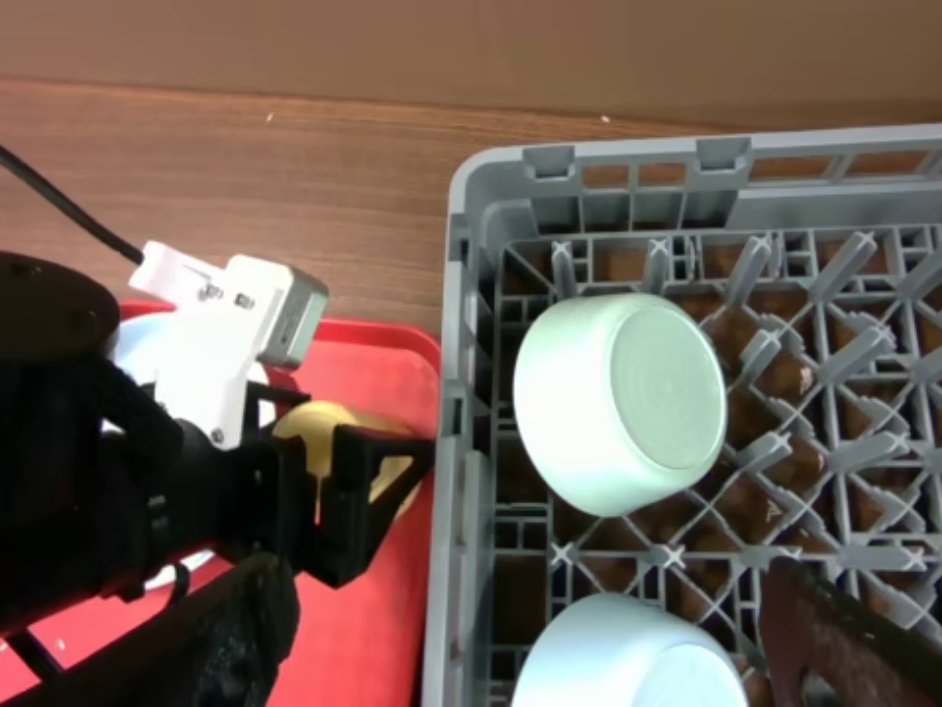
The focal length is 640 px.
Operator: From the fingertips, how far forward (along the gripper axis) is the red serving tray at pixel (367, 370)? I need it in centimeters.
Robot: 31.8 cm.
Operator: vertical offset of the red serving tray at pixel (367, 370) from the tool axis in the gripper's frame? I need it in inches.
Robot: Down by 4.8 in.
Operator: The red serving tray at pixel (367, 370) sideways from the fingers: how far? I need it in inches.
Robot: Left by 4.2 in.
